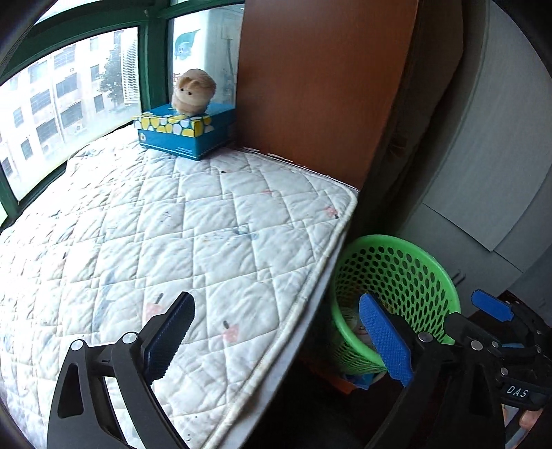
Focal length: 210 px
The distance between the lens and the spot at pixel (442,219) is 52.0 centimetres.
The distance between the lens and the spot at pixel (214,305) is 21.3 centimetres.
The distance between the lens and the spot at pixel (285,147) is 40.4 centimetres.
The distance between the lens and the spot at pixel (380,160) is 34.7 centimetres.
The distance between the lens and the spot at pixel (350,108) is 29.3 centimetres.
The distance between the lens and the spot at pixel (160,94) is 56.4 centimetres.
